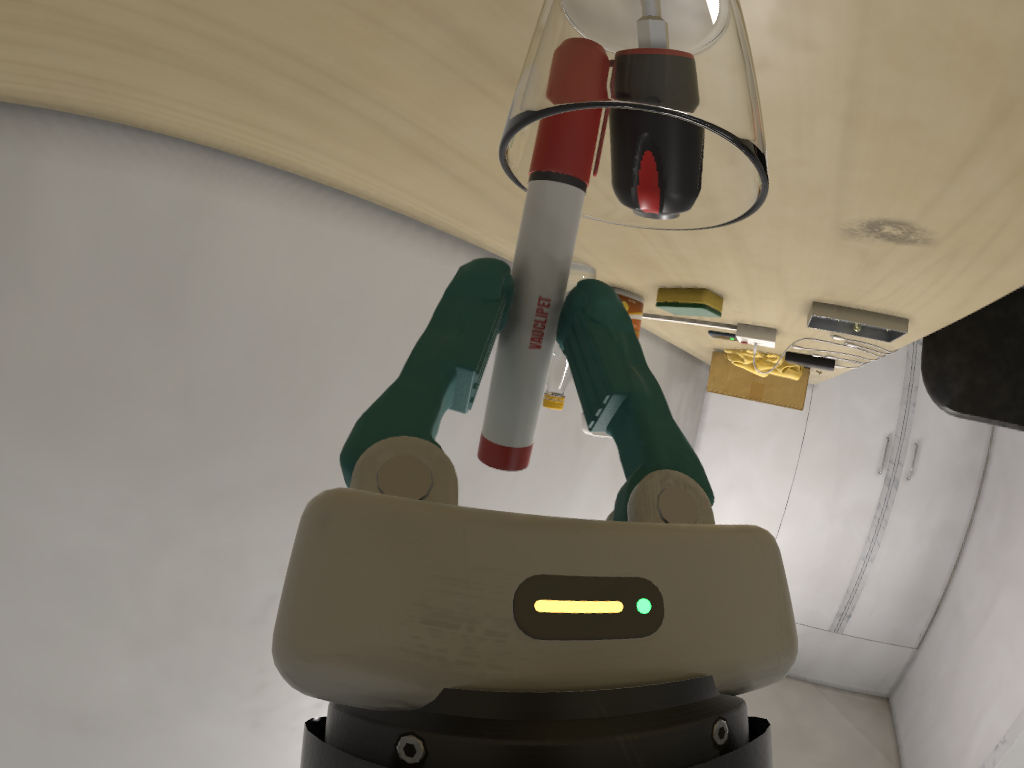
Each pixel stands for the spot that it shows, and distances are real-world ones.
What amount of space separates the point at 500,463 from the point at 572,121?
10.3 centimetres

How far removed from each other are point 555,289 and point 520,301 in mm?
10

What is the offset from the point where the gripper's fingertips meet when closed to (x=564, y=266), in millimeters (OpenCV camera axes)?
(8, -8, -7)

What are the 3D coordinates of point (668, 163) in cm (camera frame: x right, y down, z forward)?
(4.7, -6.7, 10.8)

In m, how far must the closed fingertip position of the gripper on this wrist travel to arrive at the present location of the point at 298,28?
0.19

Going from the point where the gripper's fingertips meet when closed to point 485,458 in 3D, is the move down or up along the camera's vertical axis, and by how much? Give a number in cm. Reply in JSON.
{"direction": "down", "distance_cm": 4.7}

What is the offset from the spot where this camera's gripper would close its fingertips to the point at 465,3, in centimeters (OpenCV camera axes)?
(-2.7, -13.9, 0.6)

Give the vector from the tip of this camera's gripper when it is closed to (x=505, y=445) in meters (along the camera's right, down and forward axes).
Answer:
(-0.009, 0.043, 0.004)

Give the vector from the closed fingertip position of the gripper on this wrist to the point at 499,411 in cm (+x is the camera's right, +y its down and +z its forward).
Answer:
(-1.1, 3.3, 0.2)

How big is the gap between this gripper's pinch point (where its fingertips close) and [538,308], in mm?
8

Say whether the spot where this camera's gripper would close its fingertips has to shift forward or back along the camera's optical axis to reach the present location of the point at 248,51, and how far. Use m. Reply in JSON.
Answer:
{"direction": "forward", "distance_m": 0.027}

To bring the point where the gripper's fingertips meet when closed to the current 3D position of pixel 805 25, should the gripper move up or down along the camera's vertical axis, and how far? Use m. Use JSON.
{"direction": "up", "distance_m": 0.114}

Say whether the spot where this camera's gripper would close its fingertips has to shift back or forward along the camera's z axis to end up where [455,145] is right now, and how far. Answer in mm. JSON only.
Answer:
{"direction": "forward", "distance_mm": 154}

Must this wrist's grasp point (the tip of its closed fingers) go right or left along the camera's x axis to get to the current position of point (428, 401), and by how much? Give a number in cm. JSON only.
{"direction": "left", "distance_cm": 2.3}

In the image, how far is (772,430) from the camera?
2083 millimetres

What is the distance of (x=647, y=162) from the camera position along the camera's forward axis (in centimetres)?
11.2

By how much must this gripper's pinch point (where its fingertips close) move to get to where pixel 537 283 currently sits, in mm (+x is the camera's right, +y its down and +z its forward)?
(0, -3, -8)

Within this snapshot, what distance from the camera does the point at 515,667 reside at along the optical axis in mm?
37

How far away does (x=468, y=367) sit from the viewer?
0.284ft
